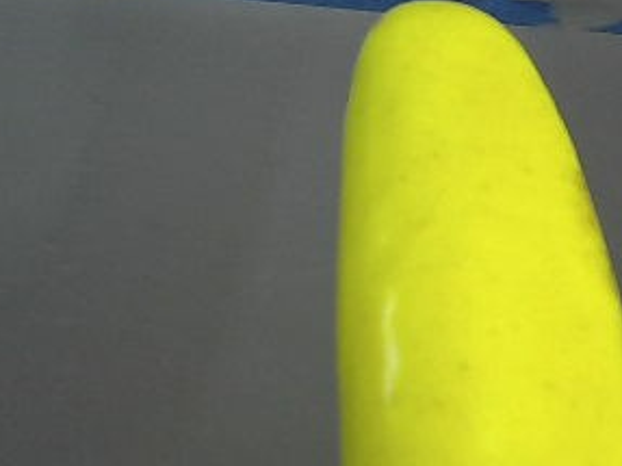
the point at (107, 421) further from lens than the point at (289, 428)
Yes.
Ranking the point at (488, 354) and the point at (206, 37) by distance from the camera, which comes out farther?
The point at (206, 37).
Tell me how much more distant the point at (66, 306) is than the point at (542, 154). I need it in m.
About 0.349 m.
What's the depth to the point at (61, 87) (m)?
About 0.524 m.
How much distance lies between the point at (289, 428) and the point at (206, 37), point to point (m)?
About 0.186 m.
